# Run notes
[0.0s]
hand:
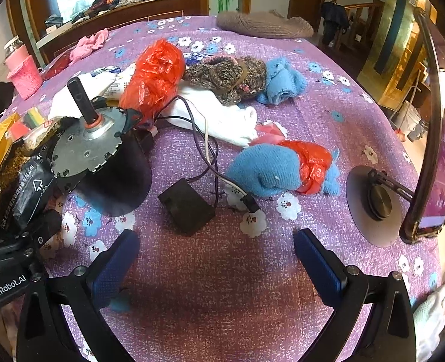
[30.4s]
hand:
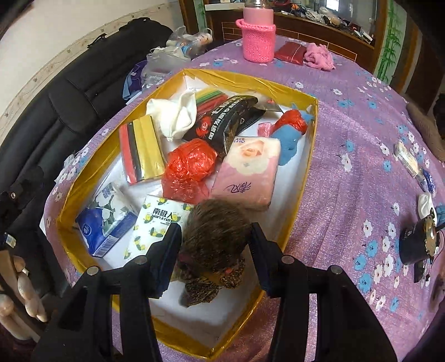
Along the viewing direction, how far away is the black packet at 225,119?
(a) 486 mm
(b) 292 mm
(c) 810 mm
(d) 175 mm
d
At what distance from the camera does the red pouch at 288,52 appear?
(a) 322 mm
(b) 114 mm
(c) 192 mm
a
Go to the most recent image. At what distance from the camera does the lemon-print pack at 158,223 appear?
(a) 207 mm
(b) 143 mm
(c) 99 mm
b
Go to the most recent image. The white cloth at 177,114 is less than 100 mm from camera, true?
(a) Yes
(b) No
b
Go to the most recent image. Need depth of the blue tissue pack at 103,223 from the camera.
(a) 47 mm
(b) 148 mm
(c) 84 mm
b
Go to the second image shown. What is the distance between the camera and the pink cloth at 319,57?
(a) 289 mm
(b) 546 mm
a
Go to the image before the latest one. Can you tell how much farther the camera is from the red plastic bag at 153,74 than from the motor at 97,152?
21 mm.
